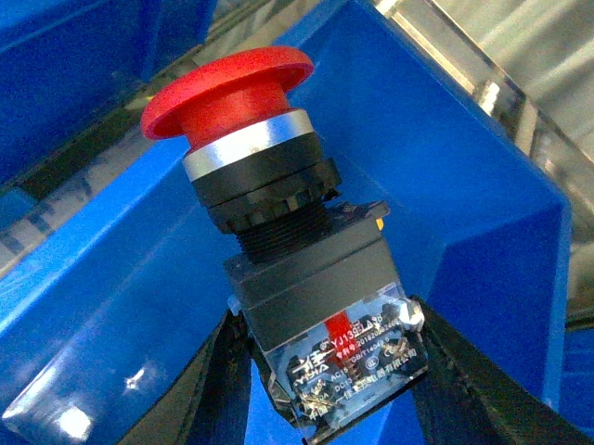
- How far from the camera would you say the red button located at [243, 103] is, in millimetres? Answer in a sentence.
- Seen from the camera, the red button located at [243, 103] lies at a depth of 75mm.
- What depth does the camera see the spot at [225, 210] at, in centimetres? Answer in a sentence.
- The distance from the camera to the spot at [225, 210] is 7.7cm.
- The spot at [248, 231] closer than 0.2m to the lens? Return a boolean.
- true
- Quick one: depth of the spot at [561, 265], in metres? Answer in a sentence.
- In camera coordinates, the spot at [561, 265] has a depth of 0.363m.
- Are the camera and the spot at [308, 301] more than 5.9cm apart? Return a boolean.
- true
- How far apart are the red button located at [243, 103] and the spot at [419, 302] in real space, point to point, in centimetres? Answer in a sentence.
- The spot at [419, 302] lies at a distance from the red button located at [243, 103] of about 6.3cm.
